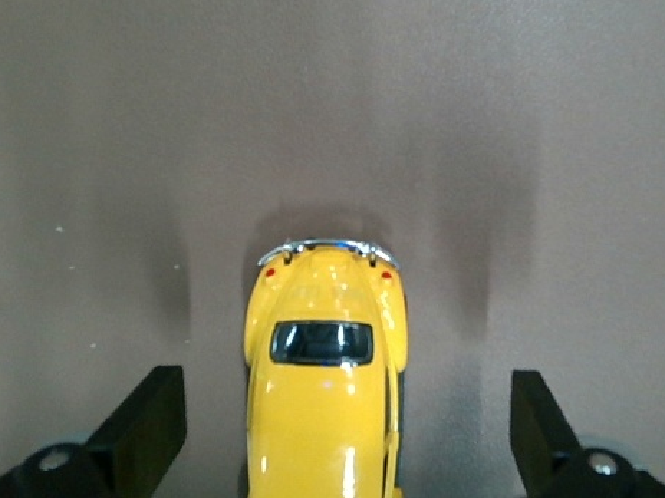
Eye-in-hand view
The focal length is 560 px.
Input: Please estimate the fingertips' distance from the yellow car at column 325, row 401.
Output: Approximately 21 millimetres.
